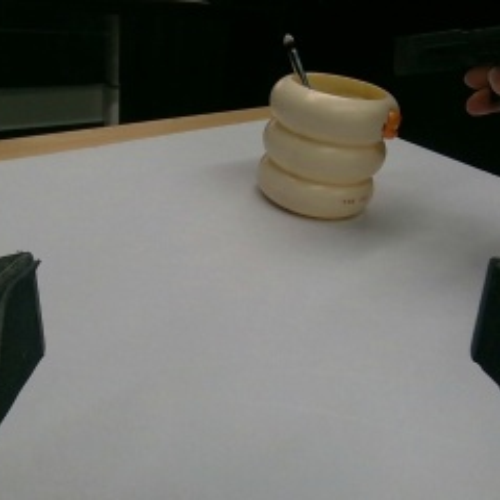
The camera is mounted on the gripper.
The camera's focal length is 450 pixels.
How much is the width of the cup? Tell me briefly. Roughly 3.8in.
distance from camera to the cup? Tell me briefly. That's 13.0in.
